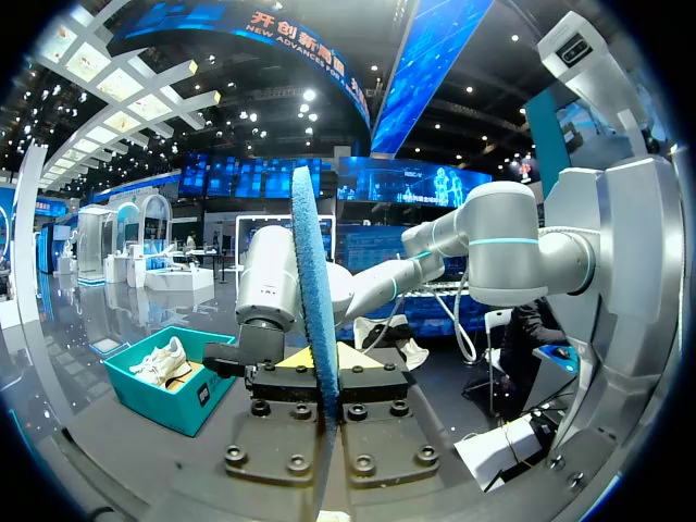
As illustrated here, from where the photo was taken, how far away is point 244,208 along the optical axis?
6.44 meters

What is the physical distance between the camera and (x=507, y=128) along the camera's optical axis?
13.743ft

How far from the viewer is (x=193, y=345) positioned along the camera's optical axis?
0.68 meters

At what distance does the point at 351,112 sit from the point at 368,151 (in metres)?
1.17

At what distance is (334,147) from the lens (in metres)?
6.38

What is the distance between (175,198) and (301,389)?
812.0 centimetres

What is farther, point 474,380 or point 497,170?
point 497,170

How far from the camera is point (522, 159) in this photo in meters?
4.78

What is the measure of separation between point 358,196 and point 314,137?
501.3 centimetres

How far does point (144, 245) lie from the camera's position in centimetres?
392.5

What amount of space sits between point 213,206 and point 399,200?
20.109 feet

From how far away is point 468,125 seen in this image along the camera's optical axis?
4.69 m

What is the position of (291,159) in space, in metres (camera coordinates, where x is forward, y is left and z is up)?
(6.474, 1.477, 3.088)

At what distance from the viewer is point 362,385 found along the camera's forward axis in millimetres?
75

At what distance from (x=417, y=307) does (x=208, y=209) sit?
6.64m

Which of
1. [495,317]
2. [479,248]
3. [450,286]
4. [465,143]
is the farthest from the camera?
[465,143]

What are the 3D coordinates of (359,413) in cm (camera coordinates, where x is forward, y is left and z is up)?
(6.3, -0.6, -5.0)

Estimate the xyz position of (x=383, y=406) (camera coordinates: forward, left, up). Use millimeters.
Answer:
(70, -16, -53)

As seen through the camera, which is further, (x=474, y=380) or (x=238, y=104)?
(x=238, y=104)

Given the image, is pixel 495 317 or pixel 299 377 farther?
pixel 495 317

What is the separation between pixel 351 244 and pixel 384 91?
3.94 meters

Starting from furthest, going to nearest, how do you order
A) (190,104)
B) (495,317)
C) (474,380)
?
(190,104) > (474,380) > (495,317)

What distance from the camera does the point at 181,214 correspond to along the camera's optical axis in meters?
5.95
